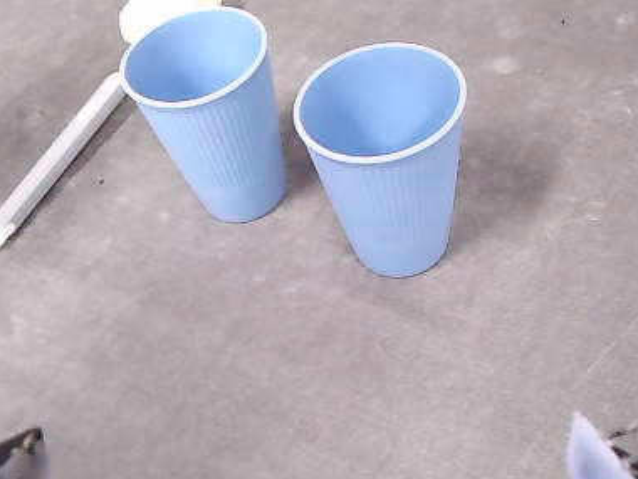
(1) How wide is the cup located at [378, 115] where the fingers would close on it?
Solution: 2.9 inches.
